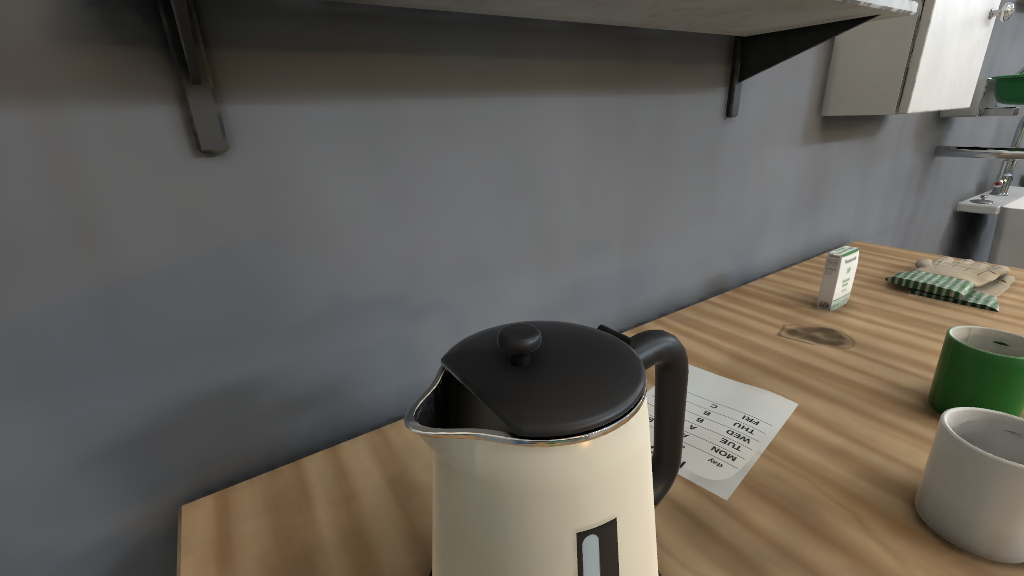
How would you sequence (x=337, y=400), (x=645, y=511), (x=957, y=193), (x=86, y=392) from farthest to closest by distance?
(x=957, y=193)
(x=337, y=400)
(x=86, y=392)
(x=645, y=511)

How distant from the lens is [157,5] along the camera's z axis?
36.5 cm

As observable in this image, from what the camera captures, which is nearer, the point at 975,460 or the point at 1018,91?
the point at 975,460

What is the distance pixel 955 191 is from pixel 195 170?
7.406 feet

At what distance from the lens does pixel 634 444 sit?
231 millimetres

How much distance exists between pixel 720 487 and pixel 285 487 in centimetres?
44.0

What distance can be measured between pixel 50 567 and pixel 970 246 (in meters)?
2.892

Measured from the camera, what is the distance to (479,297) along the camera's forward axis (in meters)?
0.616

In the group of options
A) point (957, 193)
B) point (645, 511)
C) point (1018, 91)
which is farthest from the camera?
point (957, 193)

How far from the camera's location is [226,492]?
470 millimetres

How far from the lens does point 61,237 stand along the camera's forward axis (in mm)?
371

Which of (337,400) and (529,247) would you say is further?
(529,247)

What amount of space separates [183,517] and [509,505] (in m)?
0.404

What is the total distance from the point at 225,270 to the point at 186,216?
0.191ft

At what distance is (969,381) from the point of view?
501 millimetres

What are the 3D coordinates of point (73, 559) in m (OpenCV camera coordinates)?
(-0.420, 0.260, 0.438)

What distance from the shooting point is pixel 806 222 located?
3.531 ft

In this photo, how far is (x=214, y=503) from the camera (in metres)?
0.457

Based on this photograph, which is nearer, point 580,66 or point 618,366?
point 618,366

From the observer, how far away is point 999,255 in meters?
1.621

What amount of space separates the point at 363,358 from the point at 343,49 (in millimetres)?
333

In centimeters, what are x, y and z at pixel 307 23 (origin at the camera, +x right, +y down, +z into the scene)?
(-18.9, -24.5, 42.4)

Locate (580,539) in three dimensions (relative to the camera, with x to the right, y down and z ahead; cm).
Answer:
(3.3, 12.2, 22.2)
